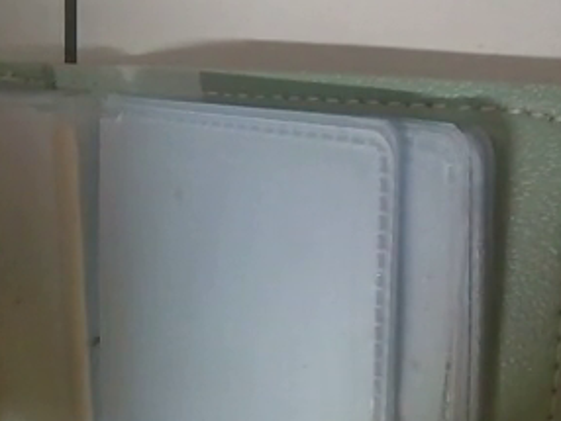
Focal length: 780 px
Pixel (67,61) nearer to the lens than pixel (318,55)? Yes or no? -> no
how far between pixel (318,55) and pixel (67,61) -> 6.0 cm
Please tell me the depth of pixel (497,382) as seen from the camera. -> 8.2 cm
Looking at this photo, what's the depth of pixel (240,398)? -> 10.4 cm
Distance of pixel (497,382) relative to pixel (456,81)? -> 3.4 cm
How far do you reckon pixel (191,312) is from pixel (240,398)? -> 1.4 cm
If I'm looking through this camera, how far away is pixel (456,81)? -> 8.6 cm
